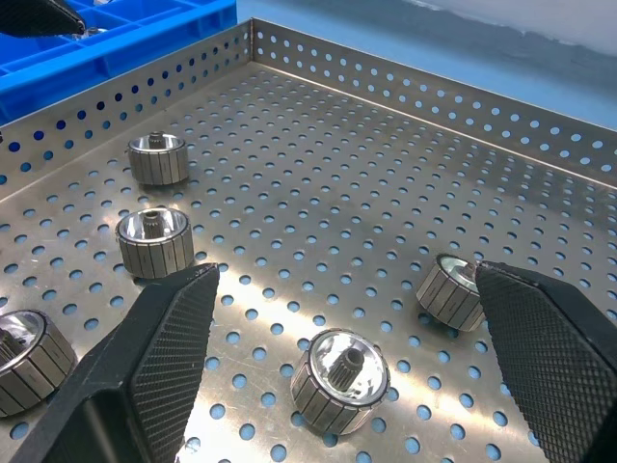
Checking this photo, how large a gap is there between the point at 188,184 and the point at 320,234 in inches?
4.08

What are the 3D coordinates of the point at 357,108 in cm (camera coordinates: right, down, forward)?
(5.5, -12.0, 37.5)

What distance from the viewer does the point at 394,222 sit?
266 mm

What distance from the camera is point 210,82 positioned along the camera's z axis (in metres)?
0.379

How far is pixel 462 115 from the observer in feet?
1.161

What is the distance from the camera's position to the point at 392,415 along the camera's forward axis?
176 millimetres

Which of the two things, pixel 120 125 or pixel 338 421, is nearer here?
pixel 338 421

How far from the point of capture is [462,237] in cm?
26.3

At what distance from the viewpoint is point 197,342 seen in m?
0.084

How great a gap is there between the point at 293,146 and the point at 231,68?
0.143 metres

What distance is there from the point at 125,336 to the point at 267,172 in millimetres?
235

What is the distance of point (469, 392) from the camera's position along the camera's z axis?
0.189 metres

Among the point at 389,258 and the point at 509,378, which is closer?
the point at 509,378

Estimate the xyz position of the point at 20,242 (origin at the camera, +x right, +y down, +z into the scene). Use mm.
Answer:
(-167, 8, 223)

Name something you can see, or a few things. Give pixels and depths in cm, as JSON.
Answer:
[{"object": "roller", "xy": [339, 379], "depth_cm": 15.3}]

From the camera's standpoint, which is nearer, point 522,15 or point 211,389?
point 211,389

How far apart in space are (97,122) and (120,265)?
0.433 feet

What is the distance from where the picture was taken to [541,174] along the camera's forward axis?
33.0 cm
